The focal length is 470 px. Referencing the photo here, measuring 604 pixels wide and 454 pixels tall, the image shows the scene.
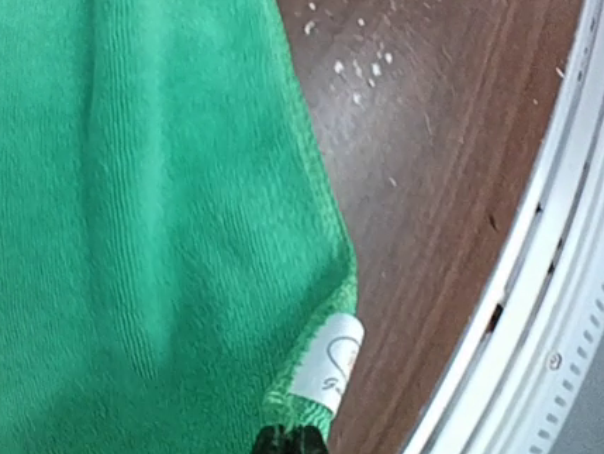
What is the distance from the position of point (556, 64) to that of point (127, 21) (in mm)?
222

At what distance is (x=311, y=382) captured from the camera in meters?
0.11

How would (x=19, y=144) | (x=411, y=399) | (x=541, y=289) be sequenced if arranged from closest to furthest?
(x=19, y=144)
(x=411, y=399)
(x=541, y=289)

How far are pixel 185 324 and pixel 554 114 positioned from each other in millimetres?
213

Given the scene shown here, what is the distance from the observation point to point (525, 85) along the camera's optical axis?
21.6cm

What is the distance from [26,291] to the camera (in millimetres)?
124

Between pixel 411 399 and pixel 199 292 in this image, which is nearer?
pixel 199 292

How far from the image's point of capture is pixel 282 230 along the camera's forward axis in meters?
0.15

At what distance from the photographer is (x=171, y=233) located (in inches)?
5.48

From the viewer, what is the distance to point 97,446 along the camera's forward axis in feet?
0.43

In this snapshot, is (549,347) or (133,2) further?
(549,347)

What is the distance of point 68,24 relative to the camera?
122mm

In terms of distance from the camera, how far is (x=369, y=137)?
176mm

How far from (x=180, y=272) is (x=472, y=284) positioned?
13.4 centimetres

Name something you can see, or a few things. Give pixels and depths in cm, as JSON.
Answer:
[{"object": "towel", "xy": [34, 133], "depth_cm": 12.1}, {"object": "white label", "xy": [331, 363], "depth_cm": 11.2}]

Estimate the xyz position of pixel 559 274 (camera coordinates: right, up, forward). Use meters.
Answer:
(0.144, -0.027, 0.238)

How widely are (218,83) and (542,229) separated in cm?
18.2

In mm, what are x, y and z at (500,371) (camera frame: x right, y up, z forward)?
(102, -75, 223)
